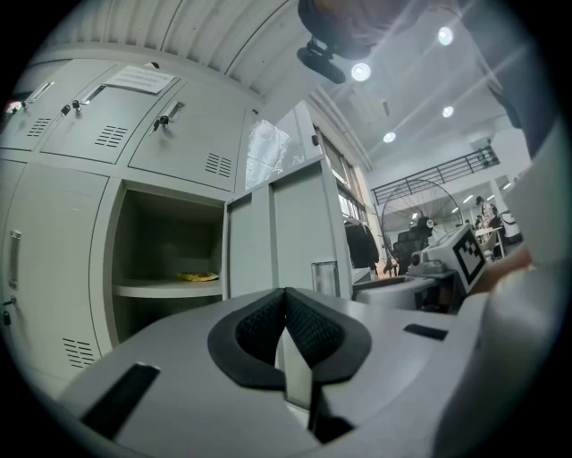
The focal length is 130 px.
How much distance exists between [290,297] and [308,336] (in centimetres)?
3.1

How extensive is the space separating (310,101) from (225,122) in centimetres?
385.4

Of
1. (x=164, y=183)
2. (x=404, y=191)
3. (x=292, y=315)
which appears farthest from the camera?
(x=404, y=191)

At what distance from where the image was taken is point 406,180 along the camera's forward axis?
4.116 metres

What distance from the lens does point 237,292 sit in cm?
26.0

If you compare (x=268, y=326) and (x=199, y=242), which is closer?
(x=268, y=326)

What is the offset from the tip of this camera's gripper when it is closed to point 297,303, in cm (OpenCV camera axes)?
(0.1, 0.4, -2.1)

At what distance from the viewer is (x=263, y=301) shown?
0.085 metres

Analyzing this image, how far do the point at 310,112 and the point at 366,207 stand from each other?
12.295 feet

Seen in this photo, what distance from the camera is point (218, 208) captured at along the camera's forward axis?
0.337m

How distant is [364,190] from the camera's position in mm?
4829

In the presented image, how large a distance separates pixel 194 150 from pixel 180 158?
0.145ft

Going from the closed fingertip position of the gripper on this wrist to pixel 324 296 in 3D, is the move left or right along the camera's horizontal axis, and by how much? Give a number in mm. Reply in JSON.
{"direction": "right", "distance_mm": 21}

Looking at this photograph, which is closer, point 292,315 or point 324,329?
point 324,329

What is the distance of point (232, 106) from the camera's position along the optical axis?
1.311 feet

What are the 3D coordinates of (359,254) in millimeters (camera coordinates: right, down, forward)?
(969, 387, 1588)

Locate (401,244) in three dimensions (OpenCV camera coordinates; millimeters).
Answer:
(1886, 325, 1760)

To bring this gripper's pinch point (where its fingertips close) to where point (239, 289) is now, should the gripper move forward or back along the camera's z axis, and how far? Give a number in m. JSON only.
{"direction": "forward", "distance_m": 0.149}

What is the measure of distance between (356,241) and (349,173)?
155.67 inches

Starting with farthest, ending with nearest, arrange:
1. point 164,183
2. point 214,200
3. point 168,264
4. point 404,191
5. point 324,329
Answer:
point 404,191
point 168,264
point 214,200
point 164,183
point 324,329

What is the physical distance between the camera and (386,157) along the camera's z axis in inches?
180.42

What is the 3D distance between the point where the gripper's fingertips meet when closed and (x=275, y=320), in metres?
0.032

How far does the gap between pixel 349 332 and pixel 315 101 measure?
14.453 ft

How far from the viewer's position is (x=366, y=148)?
14.360ft

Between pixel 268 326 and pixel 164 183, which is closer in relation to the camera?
pixel 268 326

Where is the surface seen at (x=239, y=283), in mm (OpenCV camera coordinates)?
(-95, 123, 262)

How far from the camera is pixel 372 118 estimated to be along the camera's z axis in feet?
10.254
